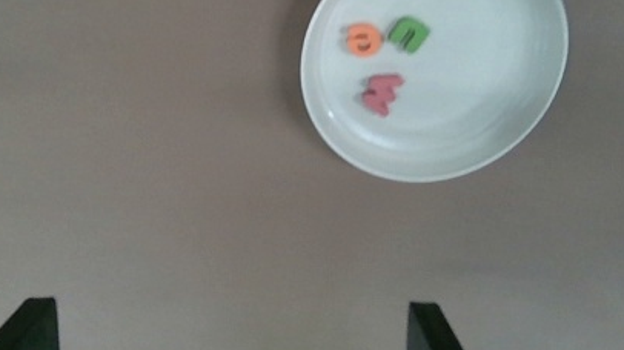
* **the plate @ <477, 57> offset from gripper (L/R):** Right by 16.7cm
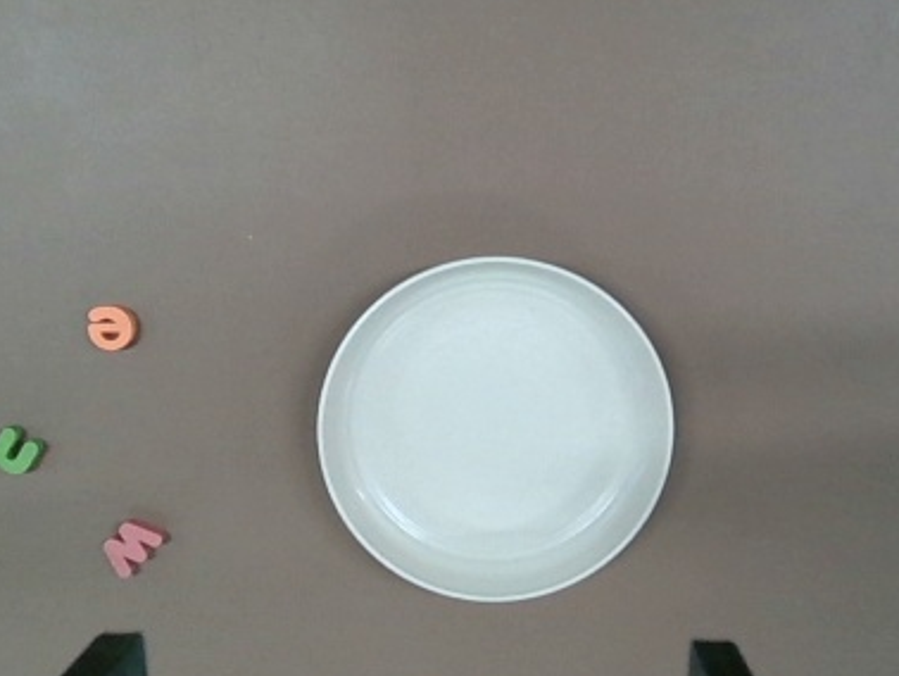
* **the plate @ <493, 417> offset from gripper (L/R):** Right by 1.8cm
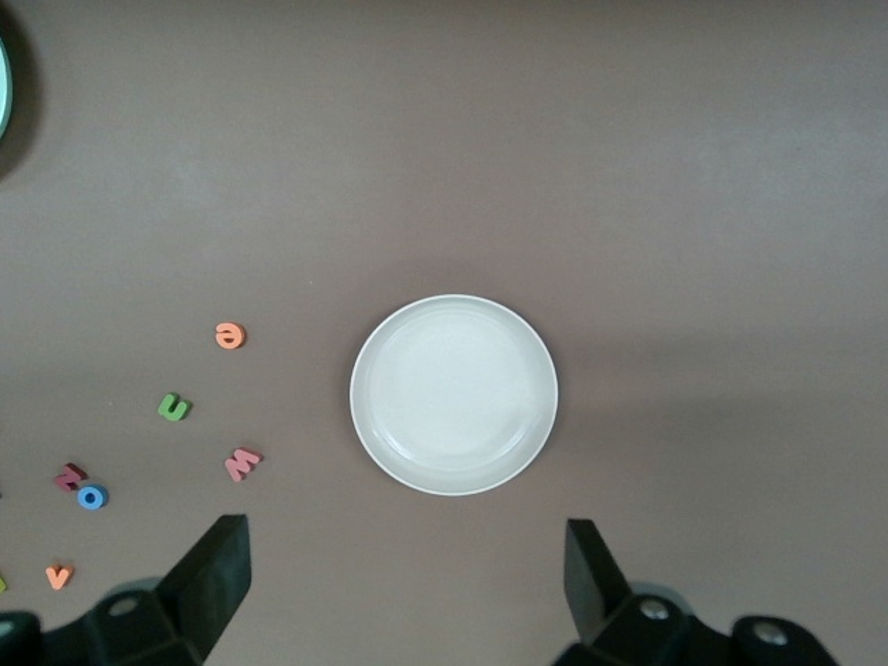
* **the plate @ <454, 382> offset from gripper (L/R):** Right by 2.1cm
